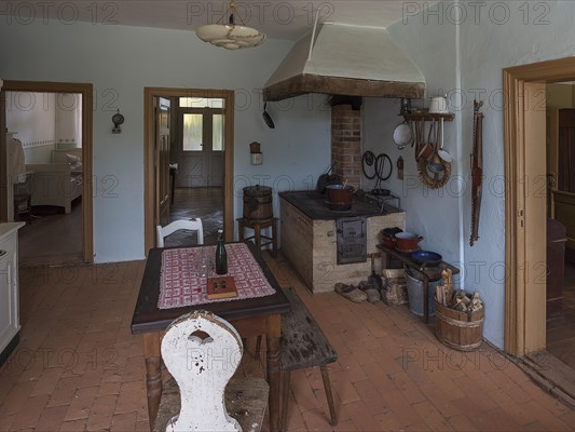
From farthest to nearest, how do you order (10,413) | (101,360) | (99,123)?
(99,123)
(101,360)
(10,413)

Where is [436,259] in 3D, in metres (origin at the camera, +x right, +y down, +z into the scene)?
(1.23, 0.36, 3.42)

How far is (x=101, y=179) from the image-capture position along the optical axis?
474 cm

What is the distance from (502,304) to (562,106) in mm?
3672

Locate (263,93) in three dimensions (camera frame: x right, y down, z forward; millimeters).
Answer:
(-266, -1376, 4660)

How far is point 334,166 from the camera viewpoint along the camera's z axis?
531 cm

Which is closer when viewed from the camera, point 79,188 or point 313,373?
point 313,373

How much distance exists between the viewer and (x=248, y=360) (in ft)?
9.02

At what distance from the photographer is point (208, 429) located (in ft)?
4.70

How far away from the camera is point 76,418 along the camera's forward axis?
86.7 inches

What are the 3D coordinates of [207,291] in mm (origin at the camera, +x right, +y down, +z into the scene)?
(-384, 361, 1997)

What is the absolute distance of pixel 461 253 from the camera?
3254 millimetres

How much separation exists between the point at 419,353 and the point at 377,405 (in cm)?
68

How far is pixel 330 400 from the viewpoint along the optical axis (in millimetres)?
2142

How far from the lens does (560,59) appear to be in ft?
7.49

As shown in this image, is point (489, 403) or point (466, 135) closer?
point (489, 403)

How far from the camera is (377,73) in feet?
11.8

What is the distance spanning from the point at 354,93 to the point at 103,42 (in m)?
2.91

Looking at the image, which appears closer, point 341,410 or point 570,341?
point 341,410

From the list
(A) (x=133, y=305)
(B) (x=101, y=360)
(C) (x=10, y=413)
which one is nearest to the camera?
(C) (x=10, y=413)

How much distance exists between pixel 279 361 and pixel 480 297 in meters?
1.81

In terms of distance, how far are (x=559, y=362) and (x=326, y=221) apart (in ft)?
6.70

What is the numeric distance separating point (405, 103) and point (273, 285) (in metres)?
2.53
